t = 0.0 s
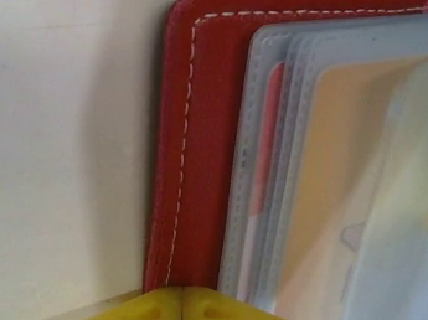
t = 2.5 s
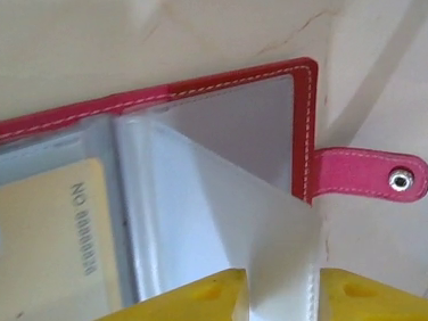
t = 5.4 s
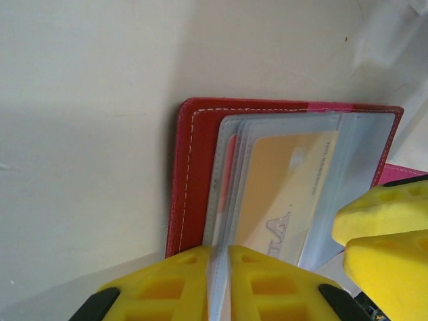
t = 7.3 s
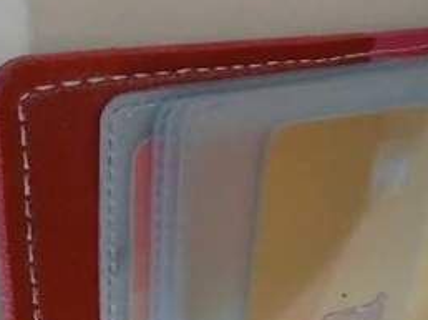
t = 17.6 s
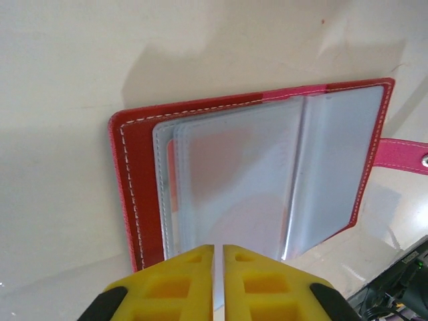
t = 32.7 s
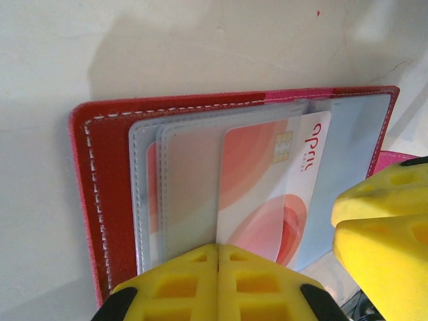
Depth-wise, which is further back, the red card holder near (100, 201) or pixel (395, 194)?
pixel (395, 194)
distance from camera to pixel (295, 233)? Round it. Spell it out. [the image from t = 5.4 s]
thirteen centimetres
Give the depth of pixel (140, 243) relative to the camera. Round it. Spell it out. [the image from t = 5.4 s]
eight centimetres
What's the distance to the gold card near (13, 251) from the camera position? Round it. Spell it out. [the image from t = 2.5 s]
ten centimetres
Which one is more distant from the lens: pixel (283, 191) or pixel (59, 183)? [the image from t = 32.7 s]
pixel (283, 191)
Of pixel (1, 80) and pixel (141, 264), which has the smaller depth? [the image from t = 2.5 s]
pixel (1, 80)
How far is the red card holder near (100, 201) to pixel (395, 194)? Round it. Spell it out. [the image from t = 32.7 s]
ten centimetres
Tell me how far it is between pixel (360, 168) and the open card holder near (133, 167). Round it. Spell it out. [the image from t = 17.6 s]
fourteen centimetres
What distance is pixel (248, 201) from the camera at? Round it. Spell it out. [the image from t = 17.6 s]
twelve centimetres
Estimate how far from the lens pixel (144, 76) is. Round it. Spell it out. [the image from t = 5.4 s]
seven centimetres
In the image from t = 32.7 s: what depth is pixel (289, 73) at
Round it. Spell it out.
nine centimetres
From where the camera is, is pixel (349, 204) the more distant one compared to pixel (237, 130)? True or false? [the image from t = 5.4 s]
true
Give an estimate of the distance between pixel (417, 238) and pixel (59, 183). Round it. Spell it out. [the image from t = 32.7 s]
ten centimetres
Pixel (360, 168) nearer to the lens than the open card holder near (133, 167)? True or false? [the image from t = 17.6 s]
false
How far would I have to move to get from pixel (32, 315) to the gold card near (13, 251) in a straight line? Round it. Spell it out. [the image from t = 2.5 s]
two centimetres
